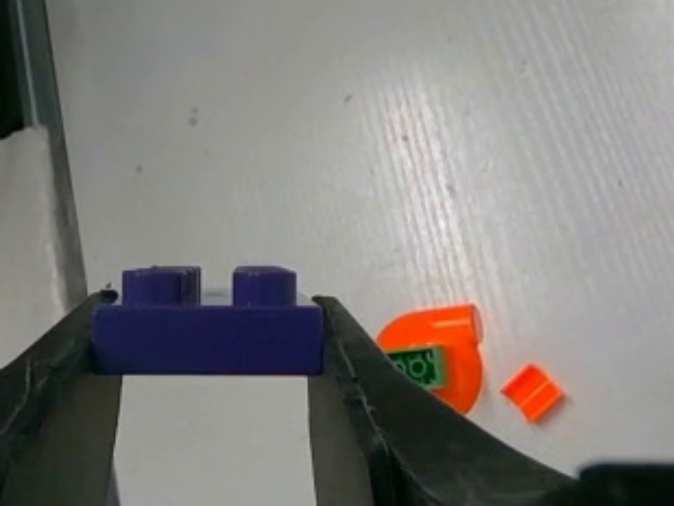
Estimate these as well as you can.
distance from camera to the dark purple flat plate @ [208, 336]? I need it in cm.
11.4cm
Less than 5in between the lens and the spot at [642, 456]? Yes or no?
no
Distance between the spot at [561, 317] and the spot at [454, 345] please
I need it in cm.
4.2cm
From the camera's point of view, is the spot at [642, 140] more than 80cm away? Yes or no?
no
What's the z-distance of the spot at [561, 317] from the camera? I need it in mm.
334mm
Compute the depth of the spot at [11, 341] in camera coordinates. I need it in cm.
44.9cm
